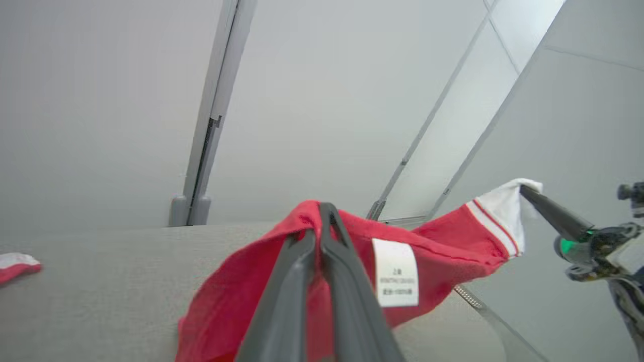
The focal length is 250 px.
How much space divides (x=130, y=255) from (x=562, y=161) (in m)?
1.340

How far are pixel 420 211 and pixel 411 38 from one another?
4.326 ft

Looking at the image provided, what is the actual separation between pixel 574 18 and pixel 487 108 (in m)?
0.739

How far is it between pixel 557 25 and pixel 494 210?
3.830 ft

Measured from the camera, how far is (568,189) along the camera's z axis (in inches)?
34.81

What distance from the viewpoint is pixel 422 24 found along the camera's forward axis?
89.6cm

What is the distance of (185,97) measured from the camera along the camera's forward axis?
1.980 feet

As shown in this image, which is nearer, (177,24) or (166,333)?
(166,333)

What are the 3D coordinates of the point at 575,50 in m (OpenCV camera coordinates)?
(0.956, -0.538, 0.862)

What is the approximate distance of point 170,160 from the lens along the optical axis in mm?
665

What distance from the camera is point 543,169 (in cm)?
95.1

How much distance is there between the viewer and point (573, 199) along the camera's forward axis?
871 millimetres

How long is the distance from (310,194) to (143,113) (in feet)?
2.156

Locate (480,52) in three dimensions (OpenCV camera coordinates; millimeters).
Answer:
(785, -699, 1187)

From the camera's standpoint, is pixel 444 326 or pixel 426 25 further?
pixel 426 25

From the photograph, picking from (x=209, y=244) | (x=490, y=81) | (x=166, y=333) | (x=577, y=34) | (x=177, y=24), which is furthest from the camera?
(x=490, y=81)

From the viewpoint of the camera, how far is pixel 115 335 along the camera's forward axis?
25.7 centimetres

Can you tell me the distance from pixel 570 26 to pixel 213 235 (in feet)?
4.669

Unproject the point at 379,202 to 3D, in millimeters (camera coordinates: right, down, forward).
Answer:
(336, 57, 1455)

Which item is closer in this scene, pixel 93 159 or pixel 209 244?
pixel 209 244

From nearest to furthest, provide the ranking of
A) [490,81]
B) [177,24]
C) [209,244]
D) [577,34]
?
[209,244] → [177,24] → [577,34] → [490,81]

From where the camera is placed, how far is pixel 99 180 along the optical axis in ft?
1.933

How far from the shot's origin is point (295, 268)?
7.2 centimetres
